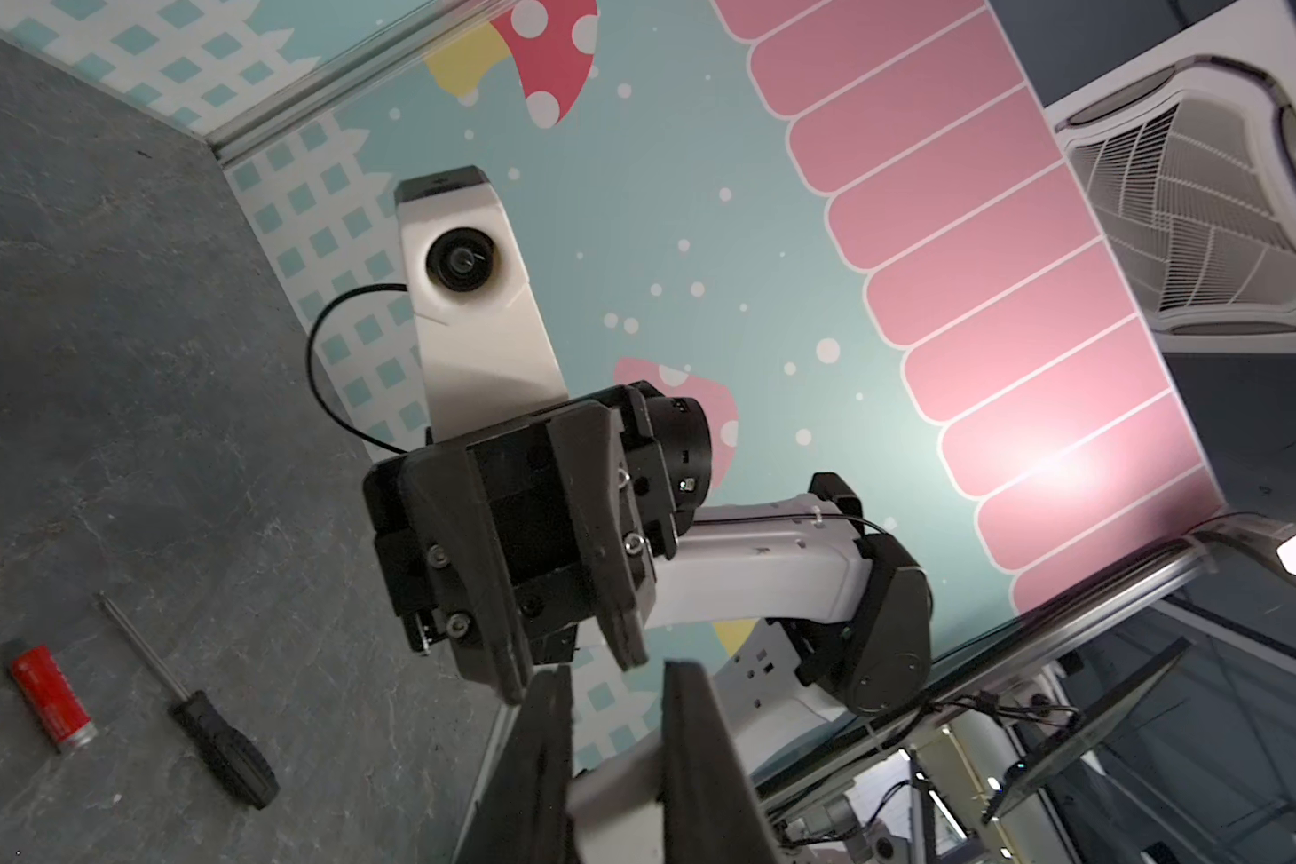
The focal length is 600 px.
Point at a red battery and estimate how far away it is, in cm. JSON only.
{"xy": [71, 729], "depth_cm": 27.0}
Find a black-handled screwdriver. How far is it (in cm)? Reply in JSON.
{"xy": [231, 755], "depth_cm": 33.5}
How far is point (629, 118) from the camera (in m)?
0.77
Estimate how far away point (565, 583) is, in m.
0.20
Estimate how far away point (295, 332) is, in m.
0.67
